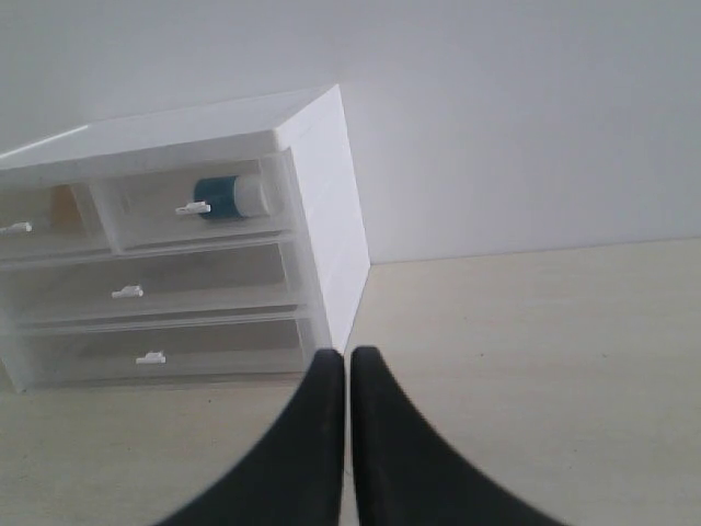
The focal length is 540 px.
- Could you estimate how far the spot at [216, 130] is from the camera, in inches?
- Approx. 17.8 in
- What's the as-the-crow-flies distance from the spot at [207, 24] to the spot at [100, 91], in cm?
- Approx. 17.4 cm
